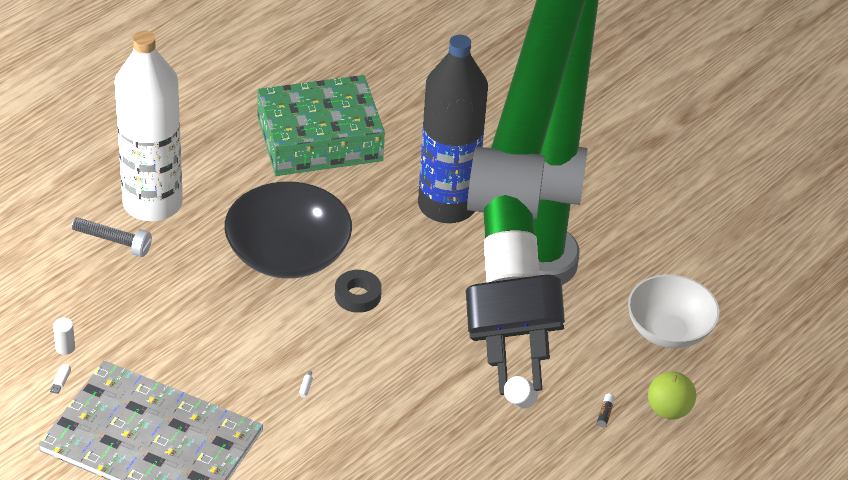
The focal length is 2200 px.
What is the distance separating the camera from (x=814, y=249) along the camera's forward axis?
3230mm

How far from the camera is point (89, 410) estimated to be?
9.611ft

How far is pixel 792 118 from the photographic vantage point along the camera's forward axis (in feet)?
11.26

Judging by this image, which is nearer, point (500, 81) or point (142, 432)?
point (142, 432)

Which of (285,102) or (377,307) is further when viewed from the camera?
(285,102)

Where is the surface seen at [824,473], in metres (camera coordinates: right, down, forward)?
(0.534, 0.311, 2.933)

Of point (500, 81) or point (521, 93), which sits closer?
point (521, 93)

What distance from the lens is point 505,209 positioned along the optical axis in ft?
8.77

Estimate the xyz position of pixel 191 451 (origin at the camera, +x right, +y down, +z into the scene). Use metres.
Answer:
(-0.305, 0.278, 2.889)

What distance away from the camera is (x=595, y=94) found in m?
3.45

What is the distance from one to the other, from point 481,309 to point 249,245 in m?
0.60

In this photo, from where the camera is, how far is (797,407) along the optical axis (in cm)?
301.3

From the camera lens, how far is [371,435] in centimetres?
294.0

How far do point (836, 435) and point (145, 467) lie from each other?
929mm

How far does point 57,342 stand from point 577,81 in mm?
790

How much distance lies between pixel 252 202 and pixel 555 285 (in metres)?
0.69

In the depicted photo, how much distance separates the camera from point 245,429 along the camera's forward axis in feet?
9.58

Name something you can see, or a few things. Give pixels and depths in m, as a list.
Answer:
- battery (605,410): 2.973 m
- bolt (116,235): 3.144 m
